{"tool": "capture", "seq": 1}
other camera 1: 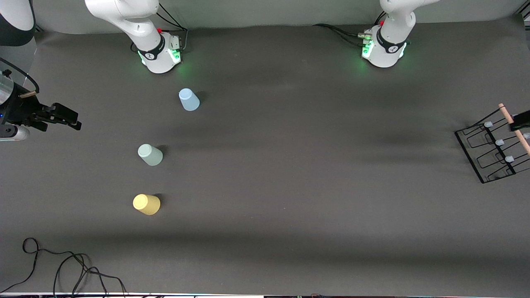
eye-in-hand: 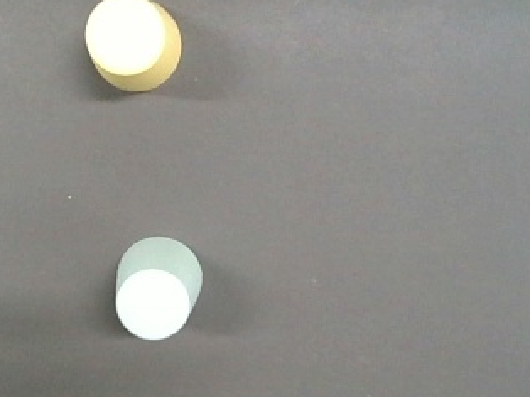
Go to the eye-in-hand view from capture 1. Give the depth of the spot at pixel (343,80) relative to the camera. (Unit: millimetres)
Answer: 567
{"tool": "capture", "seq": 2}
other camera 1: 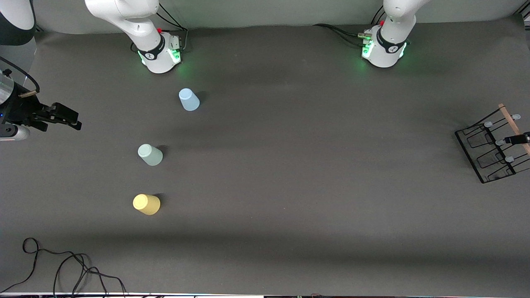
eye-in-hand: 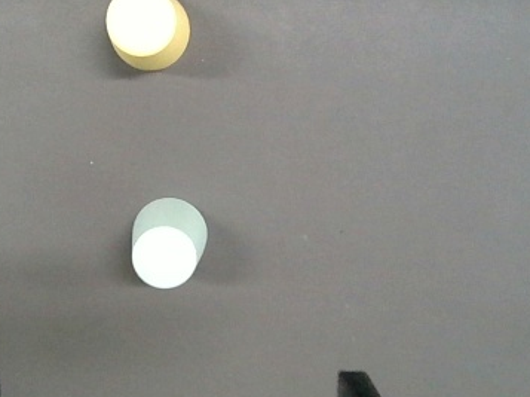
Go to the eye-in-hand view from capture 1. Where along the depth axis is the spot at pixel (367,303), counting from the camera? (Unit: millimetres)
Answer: 594
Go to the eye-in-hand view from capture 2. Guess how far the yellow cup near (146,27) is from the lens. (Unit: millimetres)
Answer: 452
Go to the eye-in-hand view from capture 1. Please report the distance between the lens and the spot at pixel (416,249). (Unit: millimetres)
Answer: 592
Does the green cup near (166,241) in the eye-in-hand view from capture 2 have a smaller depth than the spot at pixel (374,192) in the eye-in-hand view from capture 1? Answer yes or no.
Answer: yes
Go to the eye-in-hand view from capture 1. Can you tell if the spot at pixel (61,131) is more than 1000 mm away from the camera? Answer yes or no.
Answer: no
